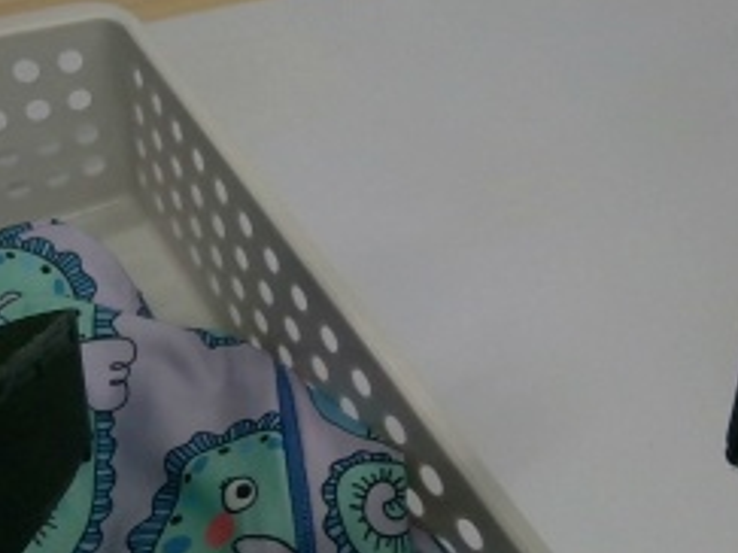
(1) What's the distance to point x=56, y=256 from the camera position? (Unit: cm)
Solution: 20.6 cm
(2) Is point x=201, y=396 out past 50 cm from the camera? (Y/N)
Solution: N
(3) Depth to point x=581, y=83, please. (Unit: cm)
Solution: 41.2 cm
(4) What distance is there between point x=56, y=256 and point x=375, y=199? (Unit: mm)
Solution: 158 mm
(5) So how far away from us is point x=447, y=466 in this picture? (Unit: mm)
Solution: 151 mm
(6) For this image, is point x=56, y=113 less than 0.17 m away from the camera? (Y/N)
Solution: N
